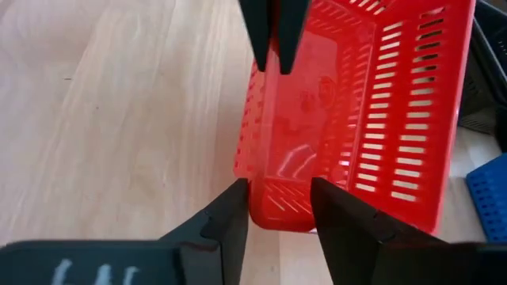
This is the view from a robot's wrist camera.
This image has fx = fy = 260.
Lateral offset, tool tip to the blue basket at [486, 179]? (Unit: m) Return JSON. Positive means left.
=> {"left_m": -0.203}
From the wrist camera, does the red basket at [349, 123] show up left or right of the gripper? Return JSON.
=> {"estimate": "right"}
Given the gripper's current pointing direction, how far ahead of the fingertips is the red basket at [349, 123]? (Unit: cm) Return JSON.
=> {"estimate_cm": 7.2}
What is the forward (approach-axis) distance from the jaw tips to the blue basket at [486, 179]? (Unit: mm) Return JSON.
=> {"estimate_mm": 113}
